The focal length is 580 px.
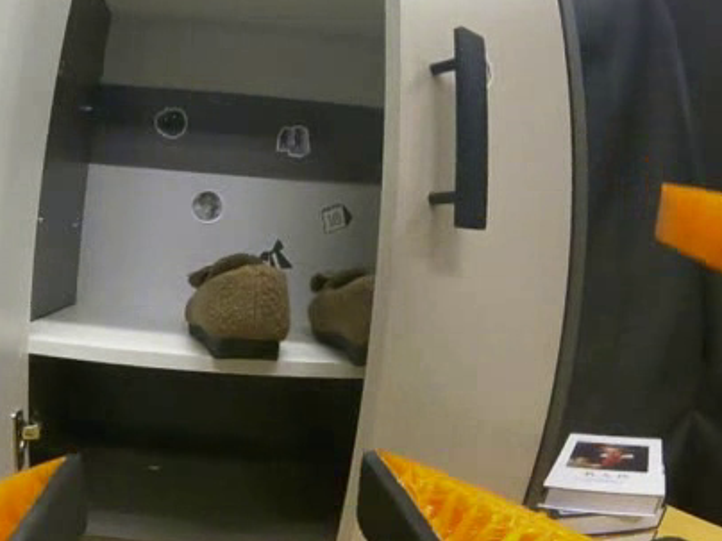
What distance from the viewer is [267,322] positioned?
17.69 inches

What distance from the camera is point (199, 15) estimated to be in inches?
25.30

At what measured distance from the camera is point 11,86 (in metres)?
0.315

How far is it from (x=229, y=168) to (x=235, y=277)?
0.970ft

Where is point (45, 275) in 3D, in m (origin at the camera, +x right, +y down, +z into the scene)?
(-0.310, 0.012, 0.505)

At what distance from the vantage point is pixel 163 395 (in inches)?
26.96

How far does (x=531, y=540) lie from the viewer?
4.25 inches

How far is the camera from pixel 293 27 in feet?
2.228

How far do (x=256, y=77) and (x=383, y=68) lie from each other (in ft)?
0.559

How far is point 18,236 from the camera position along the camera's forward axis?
372 mm

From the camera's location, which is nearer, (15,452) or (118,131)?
(15,452)

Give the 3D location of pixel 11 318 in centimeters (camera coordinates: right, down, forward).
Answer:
(-25.9, 4.8, 37.1)

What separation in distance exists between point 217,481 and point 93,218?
0.392 meters

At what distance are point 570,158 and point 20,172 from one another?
1.542 feet

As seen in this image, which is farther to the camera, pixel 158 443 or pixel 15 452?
pixel 158 443

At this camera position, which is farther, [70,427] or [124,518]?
[70,427]

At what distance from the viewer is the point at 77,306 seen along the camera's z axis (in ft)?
2.159

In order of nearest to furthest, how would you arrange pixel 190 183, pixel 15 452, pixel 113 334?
pixel 15 452, pixel 113 334, pixel 190 183

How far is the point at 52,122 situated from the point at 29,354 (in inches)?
9.64

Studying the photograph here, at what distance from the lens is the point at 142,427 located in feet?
2.257

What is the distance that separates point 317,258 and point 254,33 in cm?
34.2

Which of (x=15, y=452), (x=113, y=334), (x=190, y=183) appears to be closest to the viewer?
(x=15, y=452)

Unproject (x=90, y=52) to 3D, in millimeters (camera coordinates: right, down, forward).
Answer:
(-302, -282, 554)
